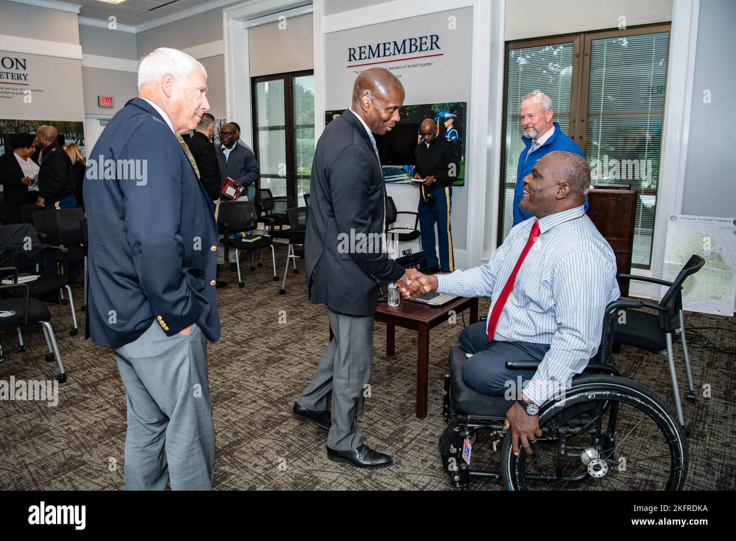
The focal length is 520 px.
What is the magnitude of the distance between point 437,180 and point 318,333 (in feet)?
8.57

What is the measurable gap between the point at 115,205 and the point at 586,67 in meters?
5.52

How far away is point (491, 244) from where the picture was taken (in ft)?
21.6

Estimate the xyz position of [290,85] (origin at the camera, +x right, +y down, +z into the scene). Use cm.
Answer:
(-128, -307, 856)

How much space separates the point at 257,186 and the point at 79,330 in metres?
5.21

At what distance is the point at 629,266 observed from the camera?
13.0 feet

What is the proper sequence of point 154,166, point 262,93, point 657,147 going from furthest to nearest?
1. point 262,93
2. point 657,147
3. point 154,166

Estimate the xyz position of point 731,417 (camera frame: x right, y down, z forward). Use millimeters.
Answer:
(2091, 846, 2977)

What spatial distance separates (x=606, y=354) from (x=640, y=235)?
417 cm

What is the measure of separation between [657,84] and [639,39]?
50 cm

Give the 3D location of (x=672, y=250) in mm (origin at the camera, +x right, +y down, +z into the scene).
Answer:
(2975, -191, 5055)

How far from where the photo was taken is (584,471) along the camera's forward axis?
232 centimetres

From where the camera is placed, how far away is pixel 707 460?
2.54m

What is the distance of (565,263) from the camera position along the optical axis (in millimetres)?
1914

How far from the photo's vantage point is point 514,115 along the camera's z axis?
244 inches

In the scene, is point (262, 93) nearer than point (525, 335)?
No

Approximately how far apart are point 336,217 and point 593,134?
4584 mm

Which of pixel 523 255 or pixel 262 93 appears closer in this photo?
pixel 523 255

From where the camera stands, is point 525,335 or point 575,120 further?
point 575,120

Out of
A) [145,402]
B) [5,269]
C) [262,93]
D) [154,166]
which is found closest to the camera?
[154,166]

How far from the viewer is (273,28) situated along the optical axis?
28.1 ft

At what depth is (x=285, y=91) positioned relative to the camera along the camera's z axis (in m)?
8.70
